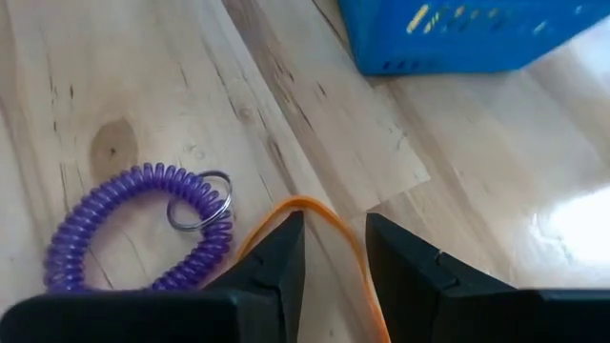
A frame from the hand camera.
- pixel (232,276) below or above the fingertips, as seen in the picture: below
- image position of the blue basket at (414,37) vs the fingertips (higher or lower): higher
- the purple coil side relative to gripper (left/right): left
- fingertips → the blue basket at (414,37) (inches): 3
